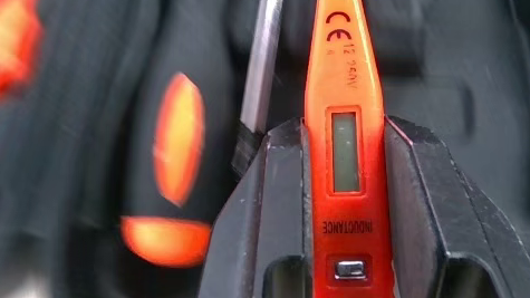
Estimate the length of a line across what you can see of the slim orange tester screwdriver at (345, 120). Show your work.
Physical span ~ 1.7 cm
Endpoints: (304, 122), (384, 119)
Span in the image = sqrt((384 - 304)**2 + (122 - 119)**2) = 80 px
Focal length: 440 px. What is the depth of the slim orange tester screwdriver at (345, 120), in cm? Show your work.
Depth = focal length * physical span / span in the image = 440 * 1.7 / 80 = 9.3 cm
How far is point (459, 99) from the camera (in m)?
0.128
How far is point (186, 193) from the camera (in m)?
0.104
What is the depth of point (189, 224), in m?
0.103
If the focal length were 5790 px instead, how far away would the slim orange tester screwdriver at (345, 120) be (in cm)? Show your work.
Depth = focal length * physical span / span in the image = 5790 * 1.7 / 80 = 123.0 cm
